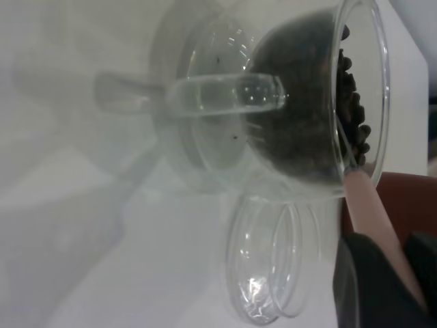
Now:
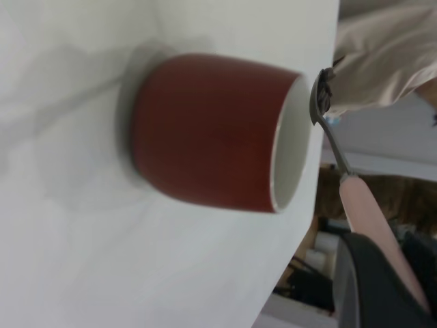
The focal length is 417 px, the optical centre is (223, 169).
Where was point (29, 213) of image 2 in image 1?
[311, 253]
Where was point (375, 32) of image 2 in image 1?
out of view
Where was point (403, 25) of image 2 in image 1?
out of view
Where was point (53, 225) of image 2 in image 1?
[317, 265]
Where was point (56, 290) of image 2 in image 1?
[315, 308]
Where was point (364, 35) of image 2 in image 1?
out of view
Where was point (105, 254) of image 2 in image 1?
[330, 297]
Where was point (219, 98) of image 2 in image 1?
[406, 195]
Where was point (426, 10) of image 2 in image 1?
out of view
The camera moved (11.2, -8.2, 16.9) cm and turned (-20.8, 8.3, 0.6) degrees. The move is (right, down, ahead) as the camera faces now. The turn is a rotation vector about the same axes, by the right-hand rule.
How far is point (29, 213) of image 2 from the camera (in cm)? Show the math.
Match in image 1: (311, 253)
Lens distortion: small
Corrected for the turn = (311, 253) rotated by (20.8, -8.3, -0.6) degrees = (248, 99)
Shift in x = 248 - 29 = 219 px
Pixels from centre = 248 - 223 = 25 px
Depth = (focal length × move right - pixels from centre × move ahead) / shift = (417 × 11.2 - 25 × 16.9) / 219 = (4670.4 - 422.5) / 219 = 4247.9 / 219 = 19.4 cm
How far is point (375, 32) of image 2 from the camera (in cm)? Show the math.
Match in image 1: out of view, so can't triangulate
Estimated depth ≈ 103.8 cm
